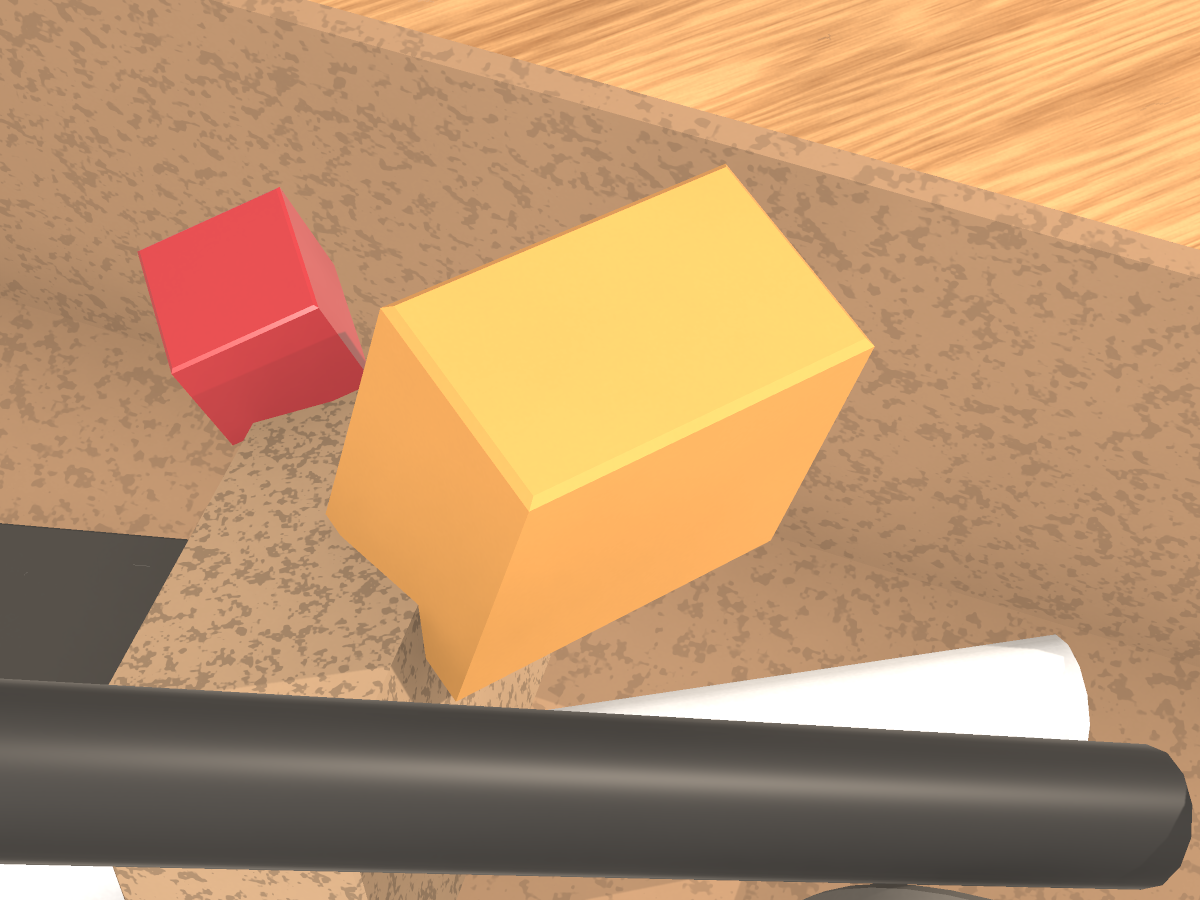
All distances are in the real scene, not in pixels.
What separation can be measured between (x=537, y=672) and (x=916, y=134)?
19.5 cm

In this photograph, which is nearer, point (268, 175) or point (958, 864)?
point (958, 864)

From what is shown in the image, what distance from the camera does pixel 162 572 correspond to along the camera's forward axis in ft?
1.608

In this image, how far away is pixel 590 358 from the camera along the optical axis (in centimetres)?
39.1

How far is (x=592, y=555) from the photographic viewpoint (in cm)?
40.6

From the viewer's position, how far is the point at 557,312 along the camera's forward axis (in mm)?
395

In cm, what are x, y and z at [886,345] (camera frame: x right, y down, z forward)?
(5.3, -1.9, 48.4)

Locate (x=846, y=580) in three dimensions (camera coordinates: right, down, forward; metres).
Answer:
(0.051, 0.027, 0.543)

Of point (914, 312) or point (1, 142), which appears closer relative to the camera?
point (914, 312)

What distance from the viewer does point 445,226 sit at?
0.502 m

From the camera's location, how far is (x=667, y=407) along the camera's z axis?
38.9cm

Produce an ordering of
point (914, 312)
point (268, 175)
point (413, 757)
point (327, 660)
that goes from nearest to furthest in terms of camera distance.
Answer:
point (413, 757), point (327, 660), point (914, 312), point (268, 175)

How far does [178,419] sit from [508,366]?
0.192 meters

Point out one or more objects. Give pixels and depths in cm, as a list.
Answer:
- cube [252, 315]: 44.2 cm

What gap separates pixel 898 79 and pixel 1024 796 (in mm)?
249

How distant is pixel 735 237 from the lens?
411 mm

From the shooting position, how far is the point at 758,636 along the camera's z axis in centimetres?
53.5

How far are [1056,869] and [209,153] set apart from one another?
213 millimetres
